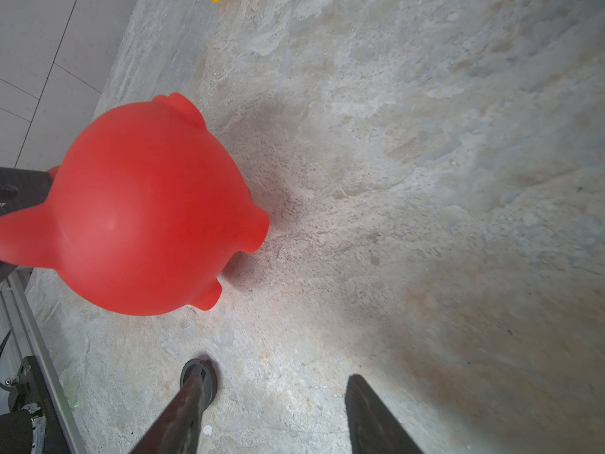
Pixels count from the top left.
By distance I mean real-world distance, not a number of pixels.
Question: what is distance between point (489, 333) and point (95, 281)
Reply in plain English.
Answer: It's about 18.3 cm.

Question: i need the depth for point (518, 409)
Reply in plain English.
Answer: Estimated at 12.0 cm.

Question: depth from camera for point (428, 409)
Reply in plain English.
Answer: It's about 13.2 cm away.

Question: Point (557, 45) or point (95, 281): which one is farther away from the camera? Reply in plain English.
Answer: point (557, 45)

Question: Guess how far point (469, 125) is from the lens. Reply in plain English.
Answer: Looks like 15.4 cm.

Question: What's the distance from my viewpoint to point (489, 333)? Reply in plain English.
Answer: About 13.0 cm.

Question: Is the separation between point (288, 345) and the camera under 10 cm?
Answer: No.

